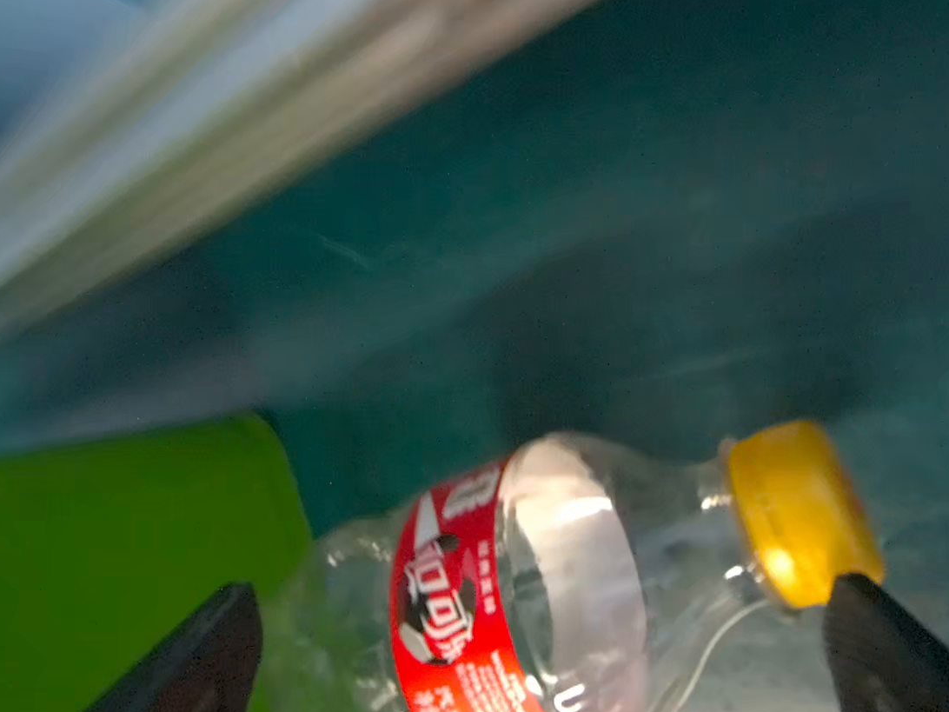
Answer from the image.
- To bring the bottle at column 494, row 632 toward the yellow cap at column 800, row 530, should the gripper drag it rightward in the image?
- yes
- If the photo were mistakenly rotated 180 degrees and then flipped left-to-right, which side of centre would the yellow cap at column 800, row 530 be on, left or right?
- right
